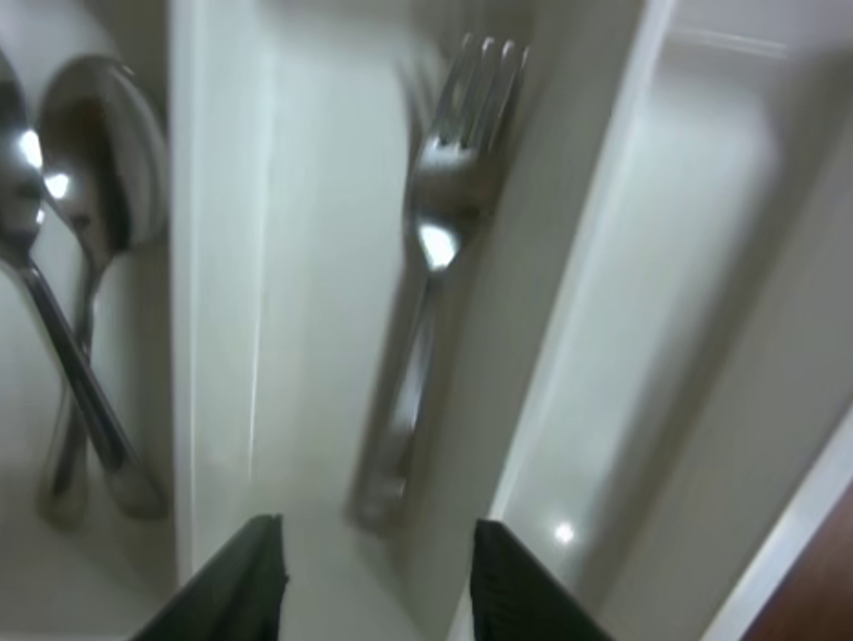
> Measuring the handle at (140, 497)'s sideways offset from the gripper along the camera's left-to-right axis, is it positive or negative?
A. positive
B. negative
B
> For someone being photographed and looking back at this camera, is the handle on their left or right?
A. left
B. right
B
